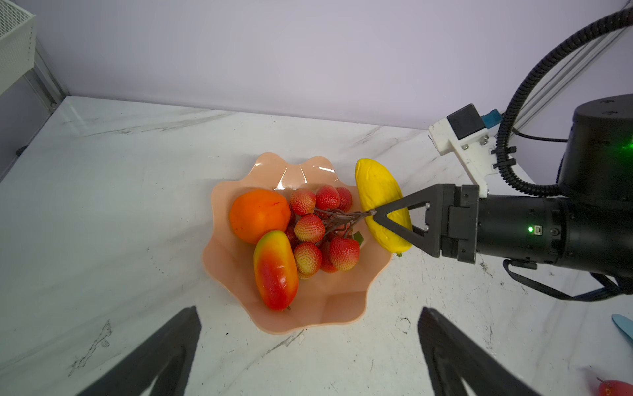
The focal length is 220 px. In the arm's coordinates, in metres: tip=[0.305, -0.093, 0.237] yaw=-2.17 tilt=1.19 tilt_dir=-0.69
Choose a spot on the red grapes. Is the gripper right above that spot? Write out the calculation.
Red grapes: pixel (318, 229)
Going straight down, the gripper lands at: (268, 373)
Error right in the picture ≈ 0.041 m
Error up in the picture ≈ 0.132 m
Picture right, in the arm's axes = (cos(yaw), sin(yaw)) = (cos(-2.17), sin(-2.17)) = (-0.564, -0.826)
Picture up, in the arm's axes = (-sin(yaw), cos(yaw)) = (0.826, -0.564)
Move = error right × picture right + error up × picture up = 0.041 × (-0.564, -0.826) + 0.132 × (0.826, -0.564) = (0.086, -0.108) m
Goal = tip + move = (0.305, -0.093) + (0.086, -0.108) = (0.391, -0.201) m
Length of the move = √(0.086² + (-0.108)²) = 0.138 m
Lined up (within 0.02 m)? 0.138 ≥ 0.02, so no
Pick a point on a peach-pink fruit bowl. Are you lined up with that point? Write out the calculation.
Peach-pink fruit bowl: pixel (325, 309)
Going straight down, the gripper lands at: (268, 373)
Error right in the picture ≈ 0.058 m
Error up in the picture ≈ 0.055 m
Picture right, in the arm's axes = (cos(yaw), sin(yaw)) = (cos(-2.17), sin(-2.17)) = (-0.564, -0.826)
Picture up, in the arm's axes = (-sin(yaw), cos(yaw)) = (0.826, -0.564)
Move = error right × picture right + error up × picture up = 0.058 × (-0.564, -0.826) + 0.055 × (0.826, -0.564) = (0.013, -0.079) m
Goal = tip + move = (0.305, -0.093) + (0.013, -0.079) = (0.318, -0.172) m
Length of the move = √(0.013² + (-0.079)²) = 0.080 m
Lined up (within 0.02 m)? 0.080 ≥ 0.02, so no
